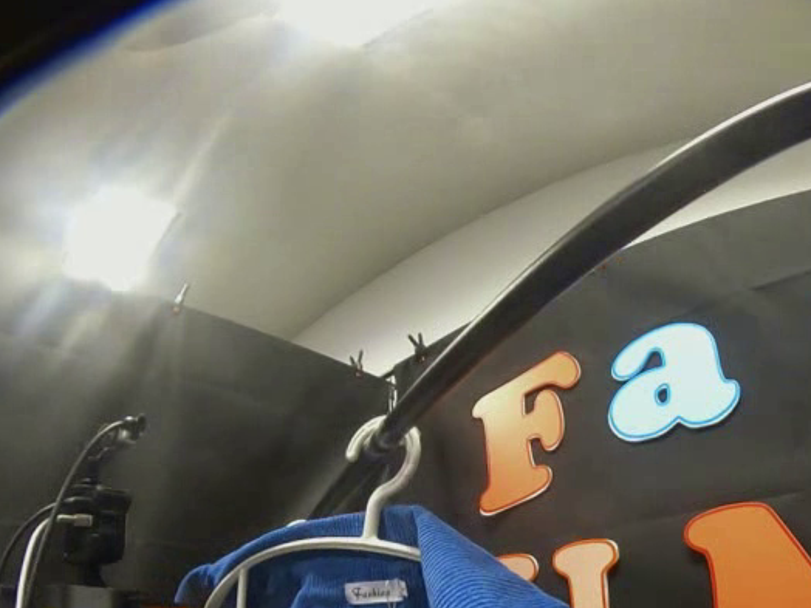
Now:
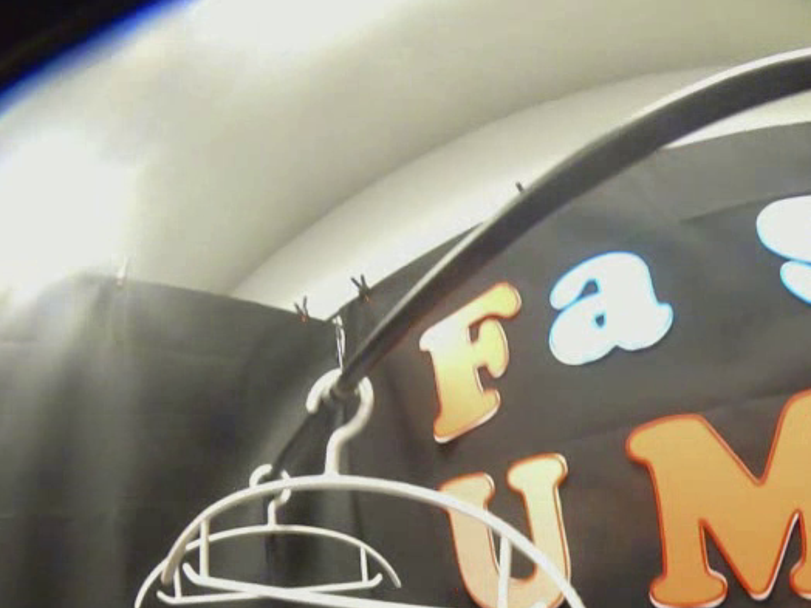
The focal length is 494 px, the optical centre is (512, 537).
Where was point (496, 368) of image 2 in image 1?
[549, 441]
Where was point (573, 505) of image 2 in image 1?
[622, 595]
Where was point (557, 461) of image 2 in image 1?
[609, 547]
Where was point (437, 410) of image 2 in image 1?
[485, 482]
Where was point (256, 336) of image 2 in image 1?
[307, 385]
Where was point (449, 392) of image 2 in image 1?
[499, 463]
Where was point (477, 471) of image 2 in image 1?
[521, 550]
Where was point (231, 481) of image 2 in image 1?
[264, 533]
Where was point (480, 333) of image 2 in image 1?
[536, 403]
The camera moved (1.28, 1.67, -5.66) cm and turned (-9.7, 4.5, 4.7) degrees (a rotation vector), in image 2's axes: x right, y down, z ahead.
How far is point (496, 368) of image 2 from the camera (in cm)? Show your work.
In image 1: (549, 441)
Lens distortion: too large to triangulate
Estimated depth ≈ 98.0 cm
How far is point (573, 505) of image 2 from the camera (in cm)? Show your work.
In image 1: (622, 595)
Lens distortion: small
Without the rotation = (622, 595) rotated by (9.7, -4.5, -4.7) degrees = (582, 503)
Shift in x = 582 - 573 = 9 px, too small to triangulate
Estimated depth ≈ 85.7 cm
